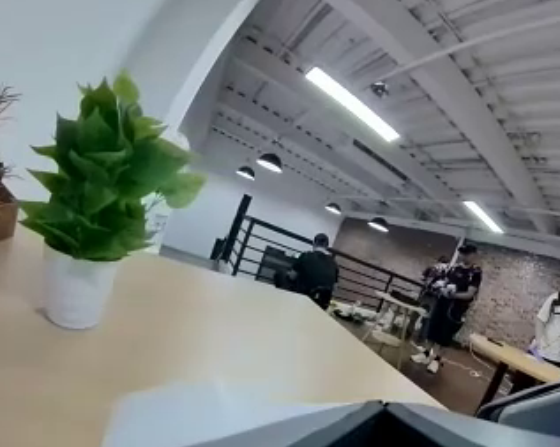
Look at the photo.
| d(point [292, 209], the white page at [225, 409]) | 4.97 meters |
| the white page at [225, 409] vs point [239, 359] closest | The white page at [225, 409] |
| point [292, 209] z-depth | 5.21 meters |
| measured distance point [239, 359] to point [421, 34] | 2.55 meters |
